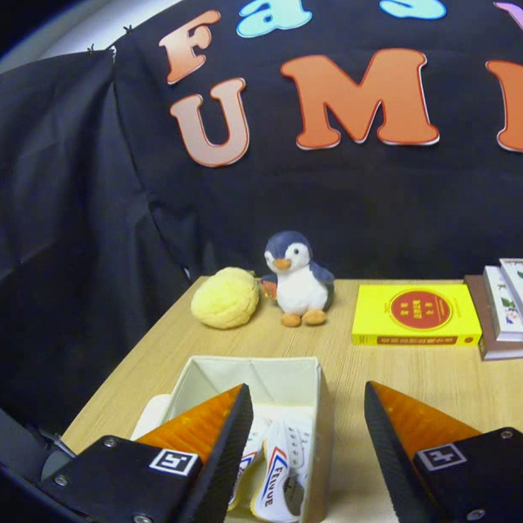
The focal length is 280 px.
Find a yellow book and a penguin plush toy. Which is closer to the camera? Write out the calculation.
Yellow book: at (417, 315), depth ≈ 53.5 cm
Penguin plush toy: at (297, 279), depth ≈ 60.2 cm
Comparison: 53.5 < 60.2
Closer to the camera: yellow book
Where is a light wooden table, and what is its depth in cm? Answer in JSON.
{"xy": [516, 391], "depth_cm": 34.4}
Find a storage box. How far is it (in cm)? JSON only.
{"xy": [295, 383], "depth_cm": 35.2}
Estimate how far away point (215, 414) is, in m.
0.107
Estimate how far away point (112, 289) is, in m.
0.946
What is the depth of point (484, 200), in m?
0.591
